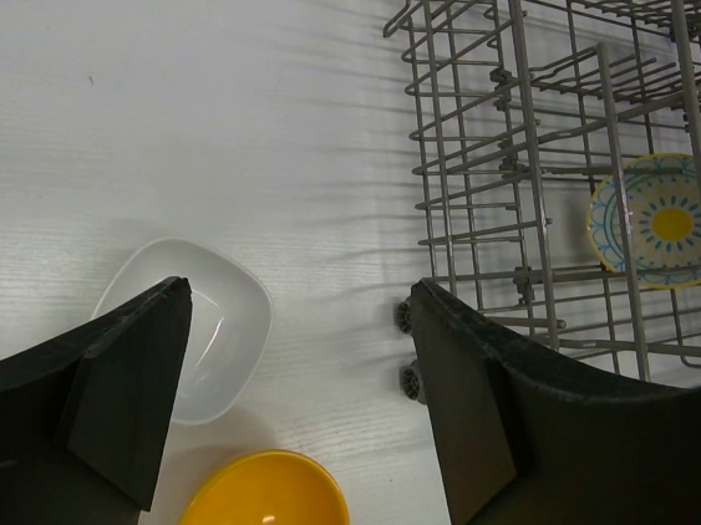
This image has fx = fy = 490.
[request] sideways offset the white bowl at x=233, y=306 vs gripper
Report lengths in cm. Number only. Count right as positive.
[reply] -5.5
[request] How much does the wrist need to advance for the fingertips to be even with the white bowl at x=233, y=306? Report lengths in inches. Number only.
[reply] 3.6
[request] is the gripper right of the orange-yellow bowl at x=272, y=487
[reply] Yes
